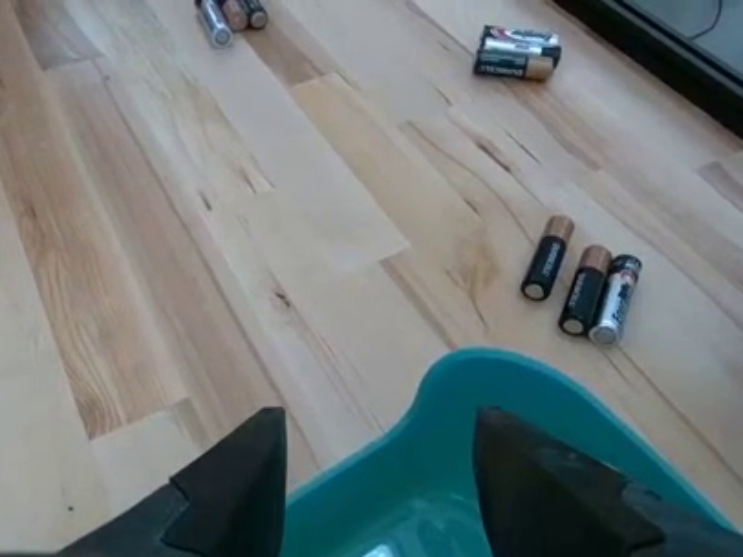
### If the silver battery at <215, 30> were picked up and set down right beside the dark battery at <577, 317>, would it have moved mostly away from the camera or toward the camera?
toward the camera

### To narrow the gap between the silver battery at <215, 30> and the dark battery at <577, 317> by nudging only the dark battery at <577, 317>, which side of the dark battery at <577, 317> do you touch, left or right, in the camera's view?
right

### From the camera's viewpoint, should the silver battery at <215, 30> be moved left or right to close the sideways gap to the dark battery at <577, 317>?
right

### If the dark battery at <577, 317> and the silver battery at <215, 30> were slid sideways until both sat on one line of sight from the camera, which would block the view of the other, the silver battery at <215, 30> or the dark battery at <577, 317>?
the dark battery

